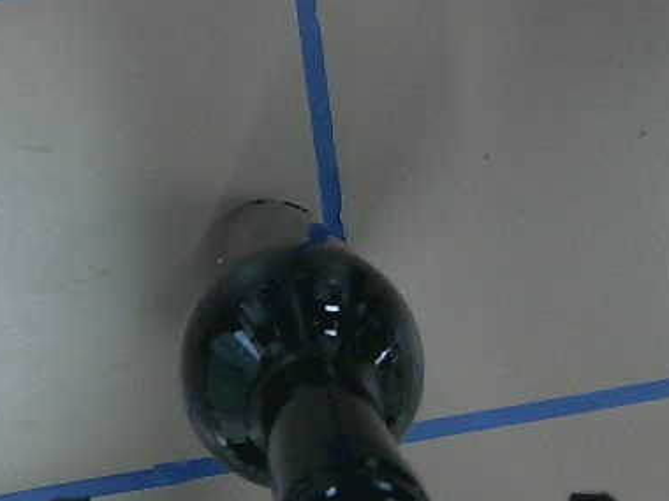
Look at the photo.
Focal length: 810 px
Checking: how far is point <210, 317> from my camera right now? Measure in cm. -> 23 cm
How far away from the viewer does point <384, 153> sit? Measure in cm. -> 38 cm
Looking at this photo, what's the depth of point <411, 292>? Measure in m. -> 0.40 m
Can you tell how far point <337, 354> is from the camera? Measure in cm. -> 21 cm
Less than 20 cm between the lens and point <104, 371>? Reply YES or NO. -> NO
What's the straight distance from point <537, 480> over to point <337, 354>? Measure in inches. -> 10 in
